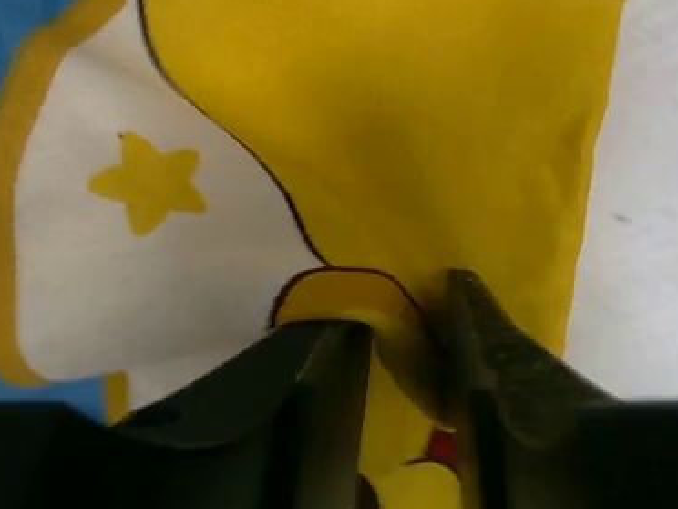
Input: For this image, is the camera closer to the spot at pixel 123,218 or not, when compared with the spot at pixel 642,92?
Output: No
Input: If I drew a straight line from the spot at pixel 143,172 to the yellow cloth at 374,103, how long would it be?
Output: 4.6 centimeters
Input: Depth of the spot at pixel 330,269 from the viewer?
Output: 14.1 centimeters
